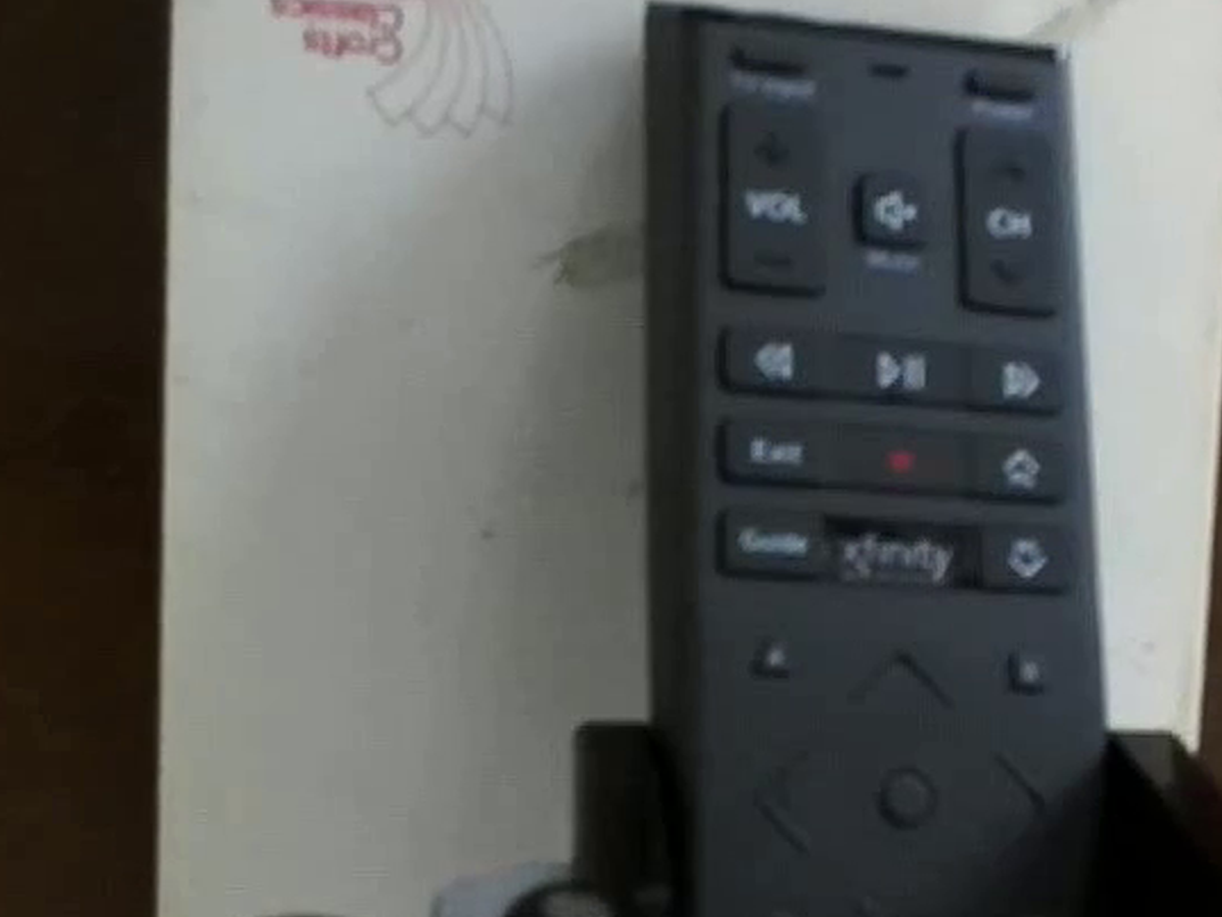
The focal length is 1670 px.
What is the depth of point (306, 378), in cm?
19.0
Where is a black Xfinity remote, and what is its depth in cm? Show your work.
Position in the image: (884, 604)
Edges: (647, 613), (1095, 588)
Size in the image = sqrt((1095 - 647)^2 + (613 - 588)^2) = 449 px
Physical size ≈ 4.5 cm
Distance from the camera = focal length * physical size / size in the image = 1670 * 4.5 / 449 = 16.7 cm
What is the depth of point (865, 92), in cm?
17.2
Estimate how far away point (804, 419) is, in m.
0.161
